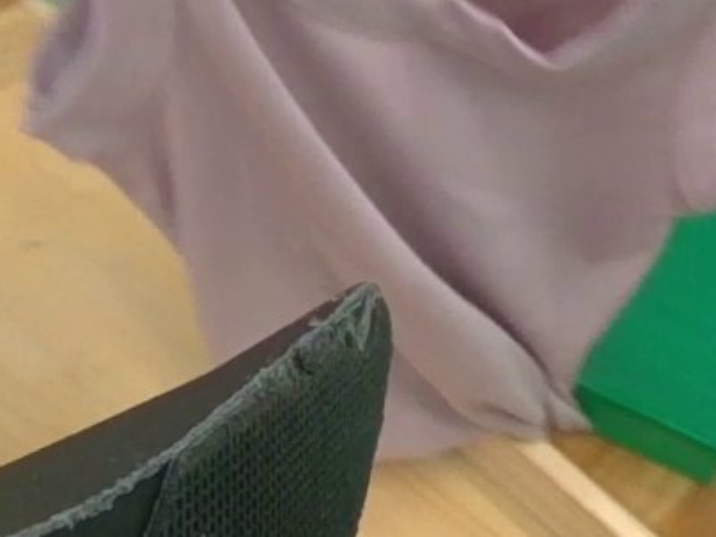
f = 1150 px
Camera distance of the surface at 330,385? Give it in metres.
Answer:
About 0.131 m from the camera.
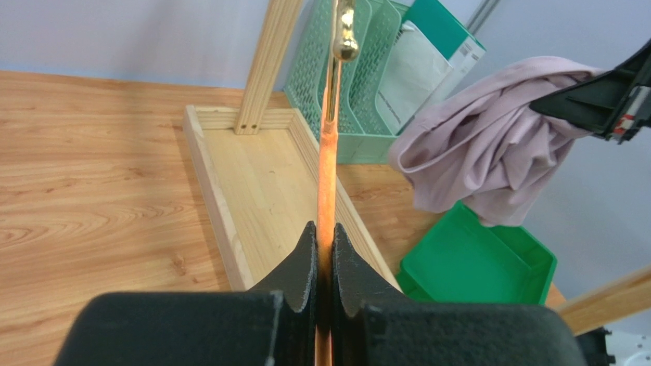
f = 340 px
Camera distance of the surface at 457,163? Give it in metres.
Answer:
About 0.457 m from the camera.
